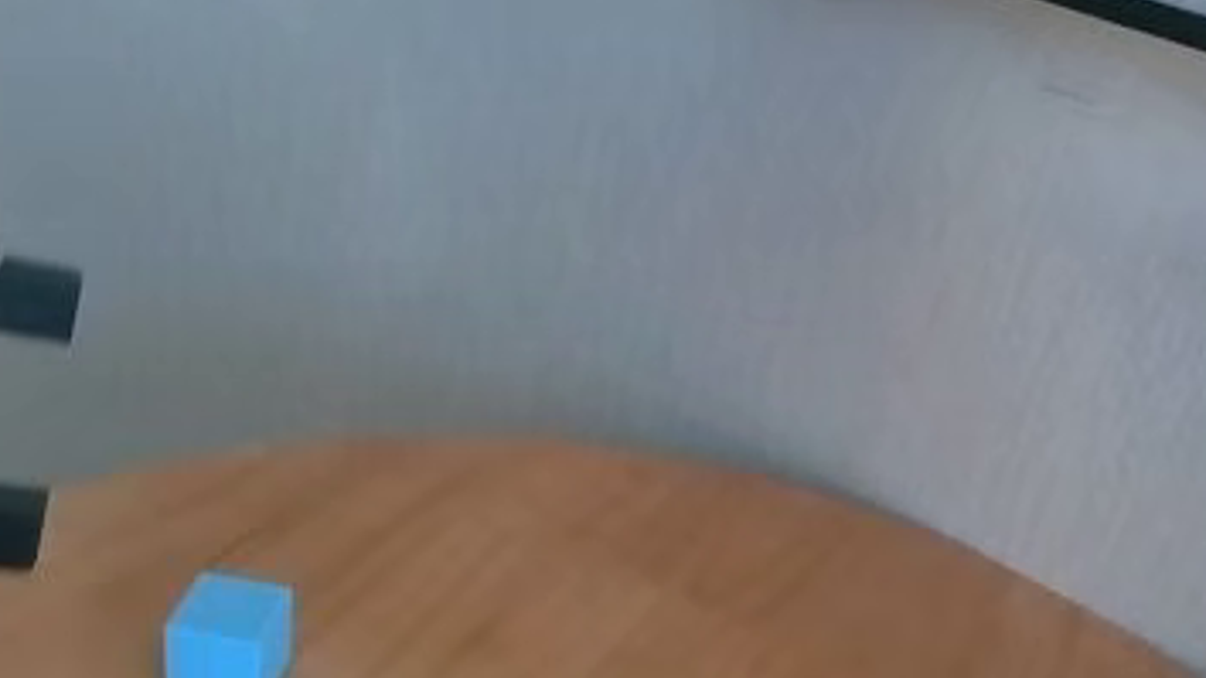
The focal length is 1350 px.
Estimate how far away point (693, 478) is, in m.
0.614
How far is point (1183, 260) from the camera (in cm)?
51.2
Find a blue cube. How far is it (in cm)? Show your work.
Pixel: (226, 655)
Opposite edges: (169, 633), (286, 654)
Size in pixels = √((286 - 169)² + (654 - 633)²) = 119 px
True size ≈ 3.7 cm
Depth = focal length × true size / size in pixels = 1350 × 3.7 / 119 = 42.0 cm
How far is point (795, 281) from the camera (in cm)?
62.3
